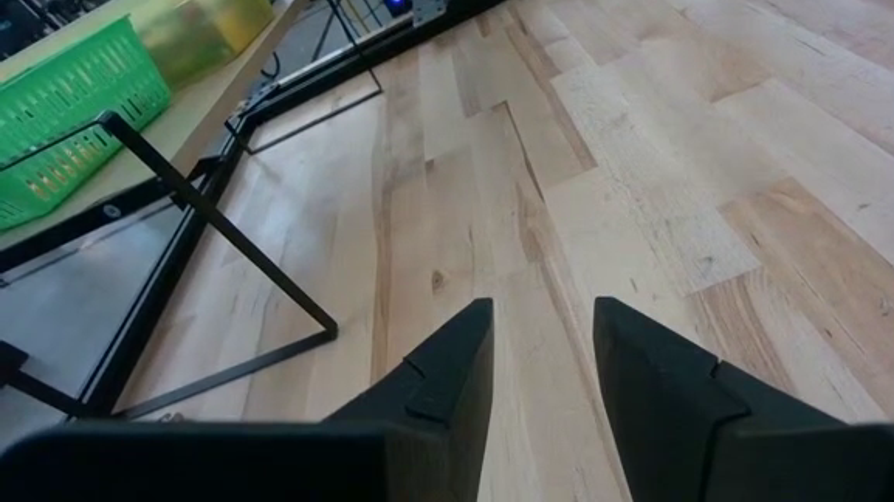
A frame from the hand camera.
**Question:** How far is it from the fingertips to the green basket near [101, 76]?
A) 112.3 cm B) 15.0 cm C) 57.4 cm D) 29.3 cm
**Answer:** D)

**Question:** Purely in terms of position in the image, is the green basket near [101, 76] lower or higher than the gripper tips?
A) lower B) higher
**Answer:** B)

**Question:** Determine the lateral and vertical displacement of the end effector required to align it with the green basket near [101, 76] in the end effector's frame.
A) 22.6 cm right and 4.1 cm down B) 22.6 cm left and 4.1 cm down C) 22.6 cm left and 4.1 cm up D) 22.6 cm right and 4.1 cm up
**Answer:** C)

